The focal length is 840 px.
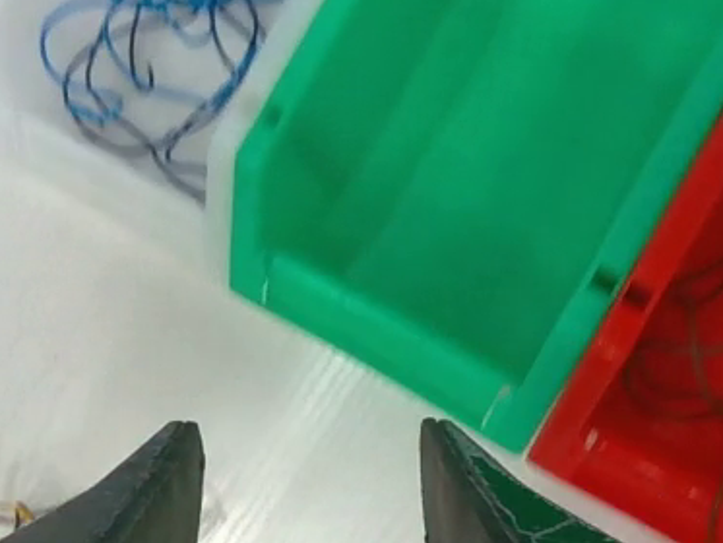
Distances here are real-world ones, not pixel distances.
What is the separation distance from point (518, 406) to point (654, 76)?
139mm

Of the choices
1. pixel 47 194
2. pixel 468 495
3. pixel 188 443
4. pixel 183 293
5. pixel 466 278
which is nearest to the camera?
pixel 468 495

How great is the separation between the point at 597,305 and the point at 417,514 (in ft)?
0.39

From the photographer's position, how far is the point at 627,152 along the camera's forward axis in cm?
31.8

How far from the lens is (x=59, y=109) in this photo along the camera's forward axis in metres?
0.35

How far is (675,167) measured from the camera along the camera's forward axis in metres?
0.24

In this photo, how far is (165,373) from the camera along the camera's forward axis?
34.2cm

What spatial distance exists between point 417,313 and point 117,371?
0.425ft

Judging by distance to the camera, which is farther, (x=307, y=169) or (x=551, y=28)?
(x=551, y=28)

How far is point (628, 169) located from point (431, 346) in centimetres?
10.5

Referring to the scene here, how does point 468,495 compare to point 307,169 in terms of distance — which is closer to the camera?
point 468,495

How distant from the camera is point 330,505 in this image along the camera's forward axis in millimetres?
317

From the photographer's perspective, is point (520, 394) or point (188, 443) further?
point (520, 394)

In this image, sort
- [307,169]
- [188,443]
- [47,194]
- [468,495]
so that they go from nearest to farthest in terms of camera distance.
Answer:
[468,495], [188,443], [307,169], [47,194]

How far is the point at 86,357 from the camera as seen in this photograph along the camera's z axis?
13.81 inches

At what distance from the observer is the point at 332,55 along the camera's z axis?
0.881 ft

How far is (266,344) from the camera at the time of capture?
1.098ft

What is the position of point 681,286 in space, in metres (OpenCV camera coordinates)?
(0.111, 0.006, 0.299)

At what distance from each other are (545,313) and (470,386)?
0.174 ft

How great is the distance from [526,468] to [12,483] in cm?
21.6

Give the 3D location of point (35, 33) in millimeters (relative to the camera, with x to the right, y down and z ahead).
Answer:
(-124, -90, 320)

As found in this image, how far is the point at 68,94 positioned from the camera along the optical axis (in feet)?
1.14

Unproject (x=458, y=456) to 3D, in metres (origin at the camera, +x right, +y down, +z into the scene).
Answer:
(0.014, 0.026, 0.118)
